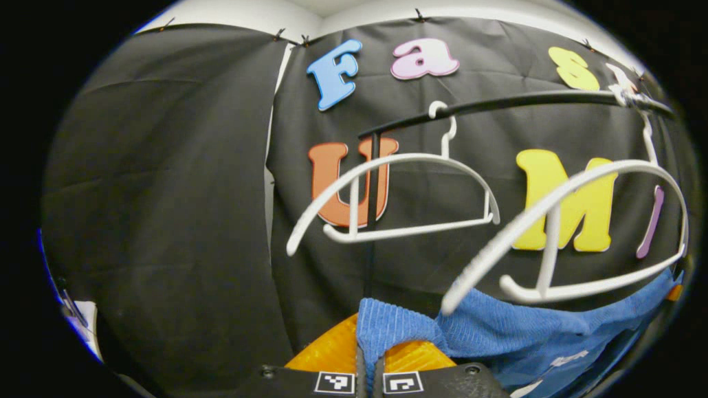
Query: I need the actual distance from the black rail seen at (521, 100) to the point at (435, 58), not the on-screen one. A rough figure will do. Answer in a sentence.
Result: distance from the black rail seen at (521, 100) to the point at (435, 58) is roughly 0.54 meters
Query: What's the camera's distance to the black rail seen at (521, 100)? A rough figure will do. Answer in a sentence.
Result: The depth at the black rail seen at (521, 100) is 0.14 meters.
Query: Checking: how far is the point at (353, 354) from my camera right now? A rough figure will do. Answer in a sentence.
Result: The camera sees the point at (353, 354) at a depth of 0.08 meters.
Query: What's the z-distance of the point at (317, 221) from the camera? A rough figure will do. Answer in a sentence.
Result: From where the picture was taken, the point at (317, 221) is about 0.70 meters away.
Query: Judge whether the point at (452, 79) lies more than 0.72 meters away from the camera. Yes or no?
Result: no
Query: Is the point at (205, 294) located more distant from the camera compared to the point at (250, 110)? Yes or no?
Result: no
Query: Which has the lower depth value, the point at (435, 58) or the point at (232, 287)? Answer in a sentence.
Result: Comparing how far the point at (435, 58) and the point at (232, 287) are from the camera, the nearer is the point at (435, 58).
